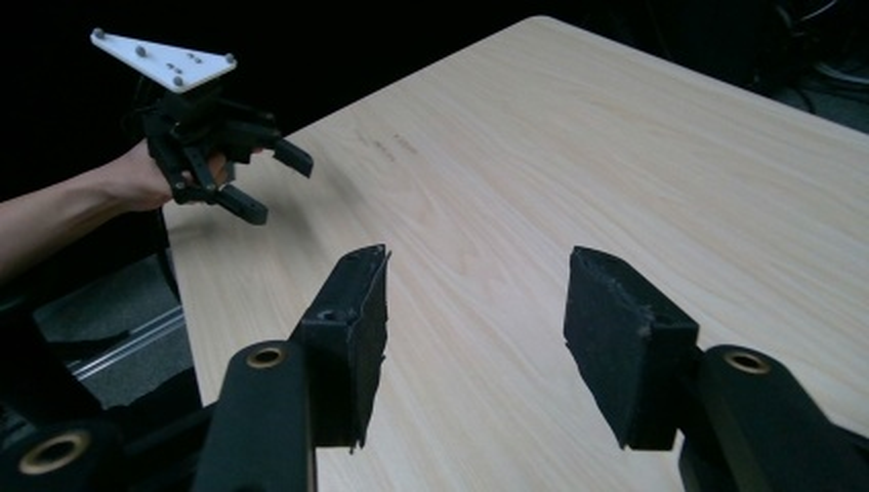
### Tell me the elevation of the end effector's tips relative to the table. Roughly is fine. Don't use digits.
Twenty-two centimetres.

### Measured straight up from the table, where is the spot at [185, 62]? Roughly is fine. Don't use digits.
Eighteen centimetres.

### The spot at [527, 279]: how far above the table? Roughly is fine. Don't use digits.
Zero centimetres.

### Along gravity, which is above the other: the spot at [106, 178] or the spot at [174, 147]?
The spot at [174, 147].

